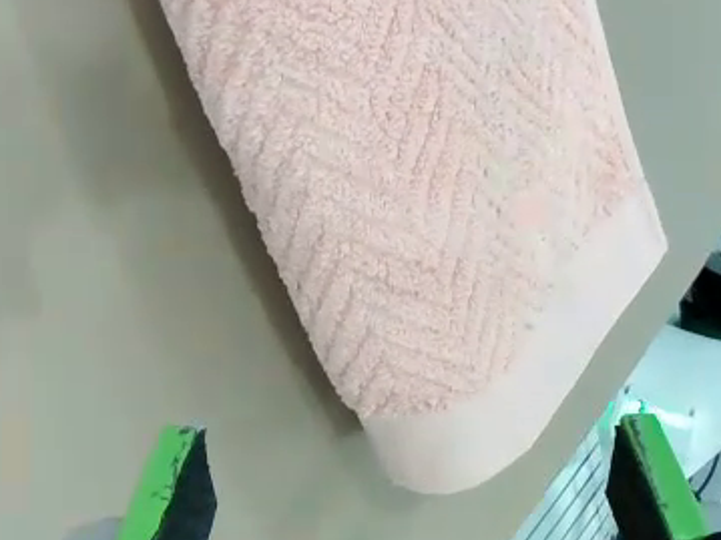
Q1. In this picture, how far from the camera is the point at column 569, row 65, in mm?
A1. 277 mm.

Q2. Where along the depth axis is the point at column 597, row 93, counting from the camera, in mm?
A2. 295 mm.

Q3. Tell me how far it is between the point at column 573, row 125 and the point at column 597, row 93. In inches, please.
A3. 1.0 in.

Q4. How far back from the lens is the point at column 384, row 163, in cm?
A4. 21.4 cm.

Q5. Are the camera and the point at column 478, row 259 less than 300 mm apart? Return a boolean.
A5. True

